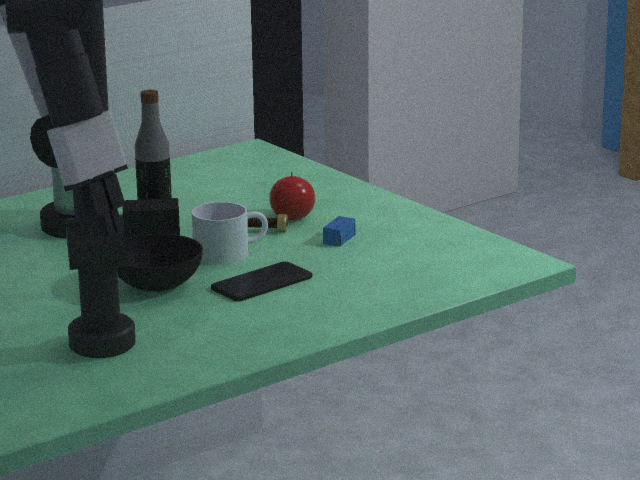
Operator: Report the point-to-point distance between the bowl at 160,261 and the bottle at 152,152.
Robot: The distance is about 25 centimetres.
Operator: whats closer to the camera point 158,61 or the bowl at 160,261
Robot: The bowl at 160,261 sits closer.
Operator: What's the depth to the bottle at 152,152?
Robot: About 291 centimetres.
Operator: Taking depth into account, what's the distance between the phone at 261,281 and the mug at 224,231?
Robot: Just about 12 centimetres.
